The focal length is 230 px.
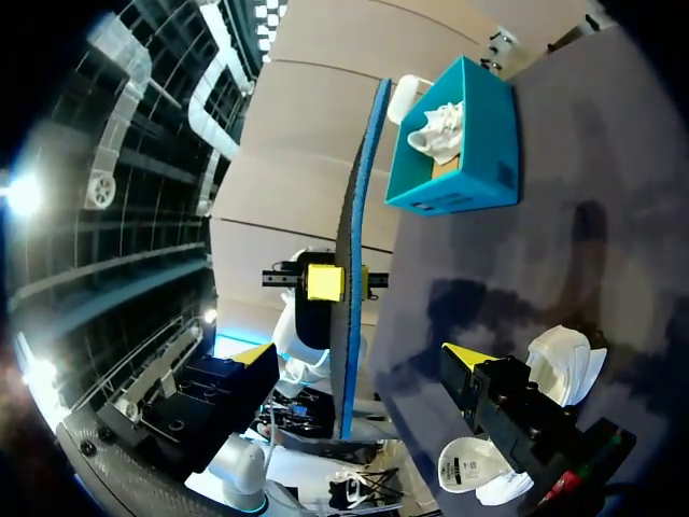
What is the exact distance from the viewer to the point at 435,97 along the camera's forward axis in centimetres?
43.9

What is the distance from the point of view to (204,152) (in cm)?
454.5

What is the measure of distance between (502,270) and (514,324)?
0.329 ft

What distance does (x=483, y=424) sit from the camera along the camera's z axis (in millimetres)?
58

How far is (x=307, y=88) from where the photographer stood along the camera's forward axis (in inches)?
53.73

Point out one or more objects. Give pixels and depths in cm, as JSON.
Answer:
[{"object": "insole", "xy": [354, 270], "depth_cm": 11.0}]

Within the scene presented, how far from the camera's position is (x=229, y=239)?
1486mm

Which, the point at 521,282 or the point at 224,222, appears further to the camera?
the point at 224,222

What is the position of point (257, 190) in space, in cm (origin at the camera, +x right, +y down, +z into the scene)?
(-74.9, -54.9, 148.3)

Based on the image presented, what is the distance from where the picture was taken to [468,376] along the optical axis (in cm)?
7.9

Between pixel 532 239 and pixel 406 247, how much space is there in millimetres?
516

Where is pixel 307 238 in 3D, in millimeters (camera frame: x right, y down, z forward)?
(-370, -185, 1562)

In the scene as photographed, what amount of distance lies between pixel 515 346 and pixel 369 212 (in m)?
1.483

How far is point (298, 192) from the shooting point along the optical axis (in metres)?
1.562

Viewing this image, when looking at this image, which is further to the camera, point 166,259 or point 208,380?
point 166,259

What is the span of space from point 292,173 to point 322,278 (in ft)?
5.401

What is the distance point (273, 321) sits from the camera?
6.232 ft

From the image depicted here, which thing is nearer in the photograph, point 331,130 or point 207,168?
point 331,130
